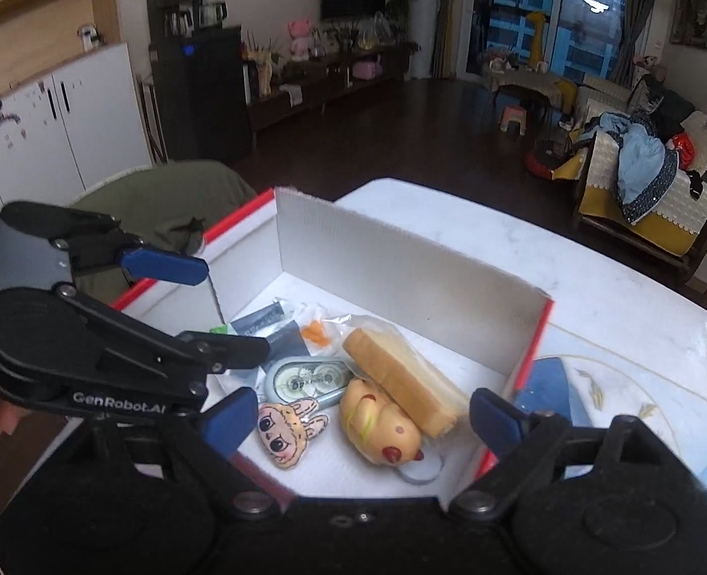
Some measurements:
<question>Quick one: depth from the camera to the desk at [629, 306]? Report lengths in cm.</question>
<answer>40.2 cm.</answer>
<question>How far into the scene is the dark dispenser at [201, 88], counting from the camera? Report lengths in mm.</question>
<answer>1796 mm.</answer>
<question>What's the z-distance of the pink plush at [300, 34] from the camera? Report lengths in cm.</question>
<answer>262.0 cm.</answer>
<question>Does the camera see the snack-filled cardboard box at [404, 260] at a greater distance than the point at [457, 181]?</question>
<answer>No.</answer>
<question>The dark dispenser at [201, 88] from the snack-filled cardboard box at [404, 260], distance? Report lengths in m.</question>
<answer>2.036 m.</answer>
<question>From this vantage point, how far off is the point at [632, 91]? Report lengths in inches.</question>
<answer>107.9 in.</answer>
